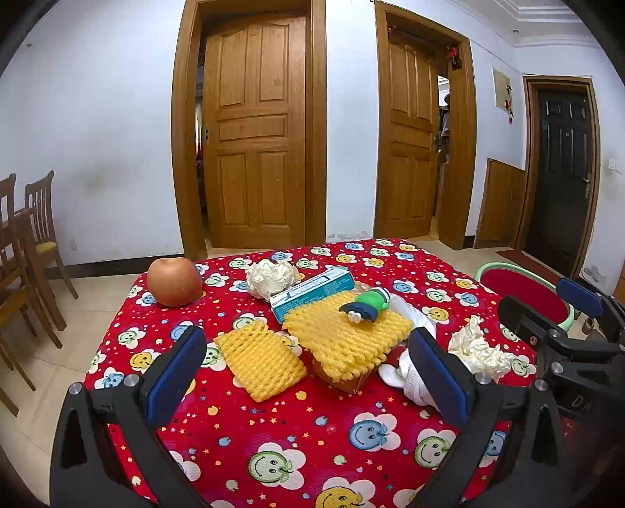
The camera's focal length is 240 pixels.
How far away does the point at (123, 174) sit from the point where this was shot?
Answer: roughly 1.18 meters
How far away does the point at (404, 77) sit from the point where this was shot?
Answer: roughly 1.49 meters
How far away does the point at (141, 342) sit from the point where this was shot?
Answer: roughly 0.21 meters
